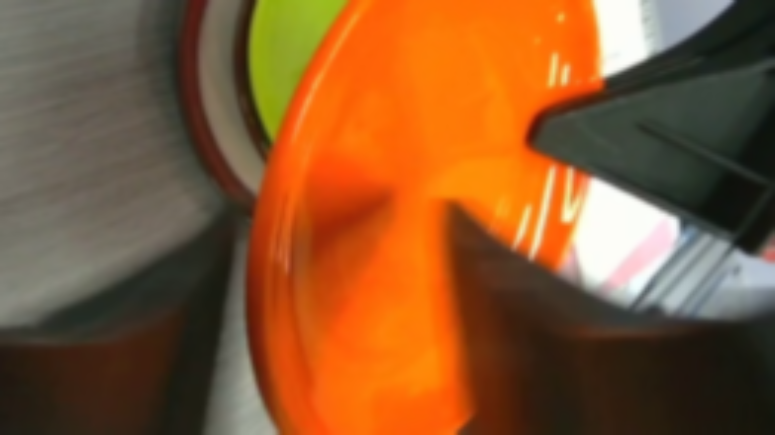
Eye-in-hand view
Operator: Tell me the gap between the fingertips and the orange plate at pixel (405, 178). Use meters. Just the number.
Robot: 0.024
